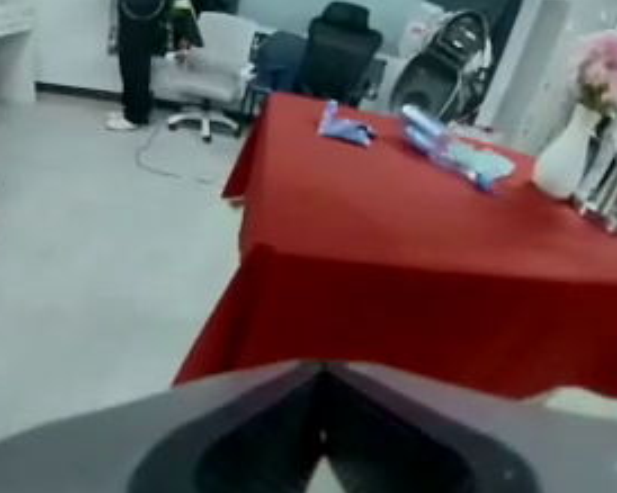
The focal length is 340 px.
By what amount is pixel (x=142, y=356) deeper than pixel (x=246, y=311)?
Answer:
0.66 m.
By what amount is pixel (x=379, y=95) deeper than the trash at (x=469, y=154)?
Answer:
2.05 m.
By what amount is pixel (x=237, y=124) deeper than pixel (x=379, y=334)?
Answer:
2.13 m.
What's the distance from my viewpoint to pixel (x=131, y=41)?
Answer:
1.73 m.
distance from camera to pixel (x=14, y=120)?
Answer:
1.81 m.
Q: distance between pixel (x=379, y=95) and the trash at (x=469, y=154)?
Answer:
2.34 m.
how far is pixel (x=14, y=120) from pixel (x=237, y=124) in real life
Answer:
1.64 m.
